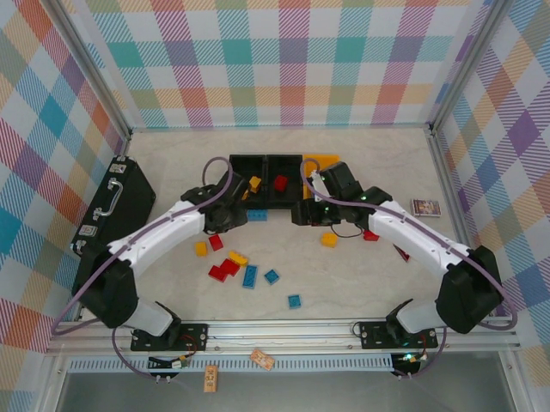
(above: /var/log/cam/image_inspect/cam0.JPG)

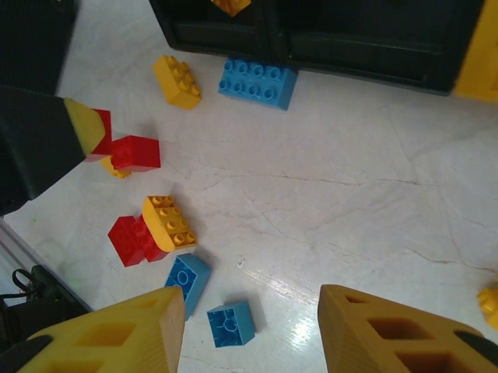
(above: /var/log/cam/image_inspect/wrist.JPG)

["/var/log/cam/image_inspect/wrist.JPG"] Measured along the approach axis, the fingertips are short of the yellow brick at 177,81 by 9.4 inches.
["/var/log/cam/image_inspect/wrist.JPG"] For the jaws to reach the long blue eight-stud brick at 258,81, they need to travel 0.3 inches right, 1.6 inches up and 7.8 inches forward.
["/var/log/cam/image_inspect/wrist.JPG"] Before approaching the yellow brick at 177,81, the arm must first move 2.6 inches left and 1.4 inches up.
